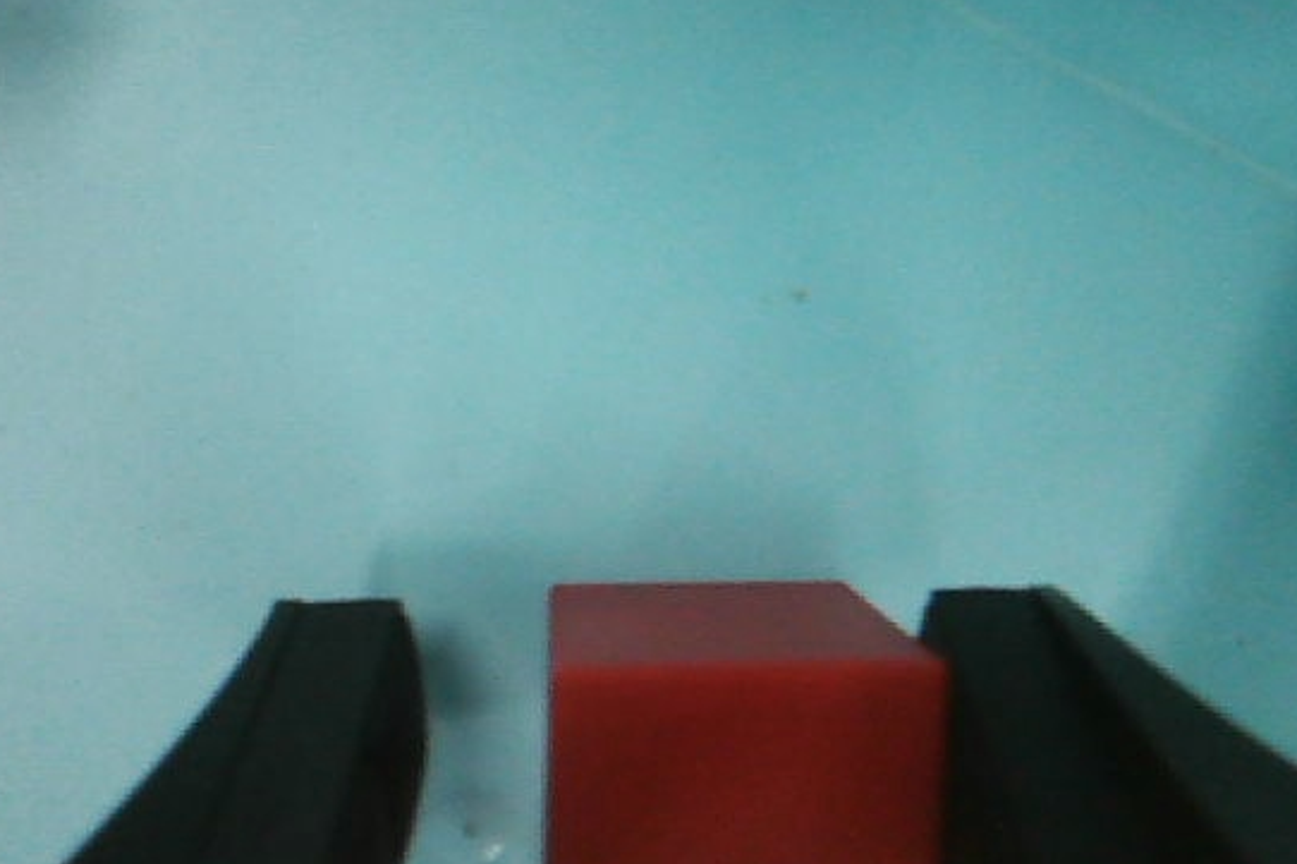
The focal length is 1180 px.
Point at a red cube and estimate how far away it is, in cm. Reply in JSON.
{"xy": [745, 769], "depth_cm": 9.8}
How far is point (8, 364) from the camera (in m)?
0.135
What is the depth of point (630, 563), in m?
0.143
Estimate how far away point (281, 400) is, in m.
0.138
